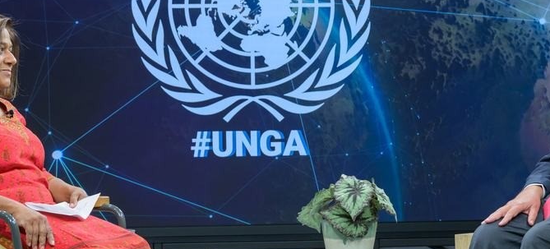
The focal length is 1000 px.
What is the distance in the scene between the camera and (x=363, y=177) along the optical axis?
4965 mm

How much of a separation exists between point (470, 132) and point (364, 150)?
0.54 meters

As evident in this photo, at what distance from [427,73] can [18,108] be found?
6.65 feet

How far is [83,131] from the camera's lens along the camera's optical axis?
4.96 metres

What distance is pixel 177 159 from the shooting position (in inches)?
195

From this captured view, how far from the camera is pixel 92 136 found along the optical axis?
16.3ft

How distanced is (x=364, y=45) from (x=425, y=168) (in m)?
0.69

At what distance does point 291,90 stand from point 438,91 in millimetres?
737

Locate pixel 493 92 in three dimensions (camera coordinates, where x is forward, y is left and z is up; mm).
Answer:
(5011, -1095, 161)

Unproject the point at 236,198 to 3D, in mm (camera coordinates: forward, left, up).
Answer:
(4959, 191, -365)

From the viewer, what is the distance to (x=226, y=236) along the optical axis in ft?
16.3

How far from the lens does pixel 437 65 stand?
501 cm

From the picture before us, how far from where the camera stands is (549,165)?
11.4 ft

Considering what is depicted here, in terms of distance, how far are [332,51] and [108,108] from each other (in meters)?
1.15

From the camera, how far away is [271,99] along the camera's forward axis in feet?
16.3

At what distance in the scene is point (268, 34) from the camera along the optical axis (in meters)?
4.99

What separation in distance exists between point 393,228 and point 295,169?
0.57 metres

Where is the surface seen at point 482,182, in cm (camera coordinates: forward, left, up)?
(499, -103, -29)
